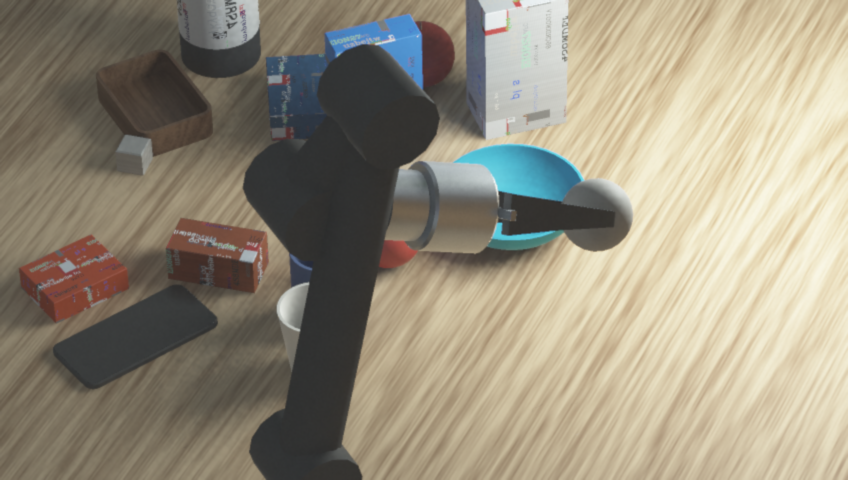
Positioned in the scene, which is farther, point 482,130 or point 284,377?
point 482,130

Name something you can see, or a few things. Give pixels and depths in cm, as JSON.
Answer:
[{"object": "ball", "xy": [603, 200], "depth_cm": 299.5}, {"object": "box", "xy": [294, 95], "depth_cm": 355.5}]

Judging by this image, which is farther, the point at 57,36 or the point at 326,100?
the point at 57,36

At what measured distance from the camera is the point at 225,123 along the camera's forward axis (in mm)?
3575

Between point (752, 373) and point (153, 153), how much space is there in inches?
27.55

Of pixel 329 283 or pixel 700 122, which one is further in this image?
pixel 700 122

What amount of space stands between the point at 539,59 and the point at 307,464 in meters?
0.687

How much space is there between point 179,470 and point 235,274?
260 mm

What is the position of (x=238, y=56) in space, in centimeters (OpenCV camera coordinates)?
(-20.2, -19.9, 362.2)

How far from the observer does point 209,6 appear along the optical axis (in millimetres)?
3570

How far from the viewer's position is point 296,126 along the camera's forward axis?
139.37 inches

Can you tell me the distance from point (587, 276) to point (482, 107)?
0.255 metres

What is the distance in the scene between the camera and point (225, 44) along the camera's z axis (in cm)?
360.5

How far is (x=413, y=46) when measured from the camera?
11.271 feet

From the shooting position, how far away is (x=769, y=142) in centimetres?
353.6

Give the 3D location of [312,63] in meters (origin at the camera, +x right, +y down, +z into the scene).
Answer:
(-0.120, -0.190, 3.596)

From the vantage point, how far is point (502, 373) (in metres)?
3.275

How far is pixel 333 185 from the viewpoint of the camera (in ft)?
9.299
